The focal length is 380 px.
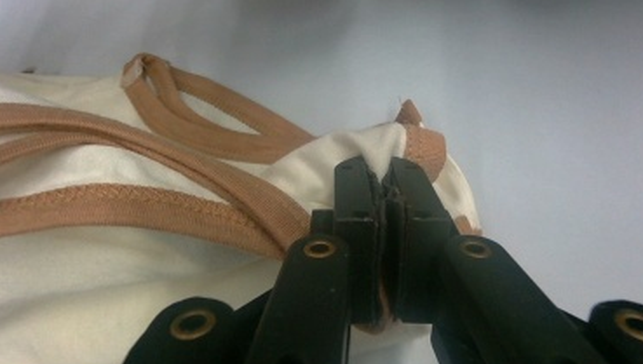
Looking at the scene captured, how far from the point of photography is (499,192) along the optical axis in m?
0.14

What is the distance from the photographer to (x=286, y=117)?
0.17m

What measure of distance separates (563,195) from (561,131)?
0.03 m

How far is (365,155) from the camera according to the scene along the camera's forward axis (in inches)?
4.57

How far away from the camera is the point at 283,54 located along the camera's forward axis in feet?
0.62

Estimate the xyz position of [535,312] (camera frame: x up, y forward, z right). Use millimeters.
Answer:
(-19, 55, 32)

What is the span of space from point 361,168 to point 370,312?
0.04 metres

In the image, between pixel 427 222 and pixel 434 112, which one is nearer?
pixel 427 222

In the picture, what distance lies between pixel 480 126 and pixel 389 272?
98 mm

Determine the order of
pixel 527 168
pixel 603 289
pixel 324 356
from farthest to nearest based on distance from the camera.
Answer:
pixel 527 168, pixel 603 289, pixel 324 356

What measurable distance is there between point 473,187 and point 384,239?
75mm

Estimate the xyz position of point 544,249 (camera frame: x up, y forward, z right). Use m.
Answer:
(-0.025, 0.133, 0.081)

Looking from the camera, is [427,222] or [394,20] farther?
[394,20]

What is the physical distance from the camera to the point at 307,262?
2.74 inches

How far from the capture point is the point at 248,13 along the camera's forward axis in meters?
0.20

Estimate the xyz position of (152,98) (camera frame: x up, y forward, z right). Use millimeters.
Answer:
(41, 188, -82)

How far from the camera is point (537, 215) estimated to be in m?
0.14

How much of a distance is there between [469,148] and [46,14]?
25.2cm

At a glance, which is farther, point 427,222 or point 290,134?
point 290,134

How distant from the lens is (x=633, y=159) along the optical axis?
5.48 inches

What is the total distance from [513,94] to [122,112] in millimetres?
183

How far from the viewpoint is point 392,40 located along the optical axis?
18.0 cm

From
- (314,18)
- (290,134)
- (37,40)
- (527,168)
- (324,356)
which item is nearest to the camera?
(324,356)
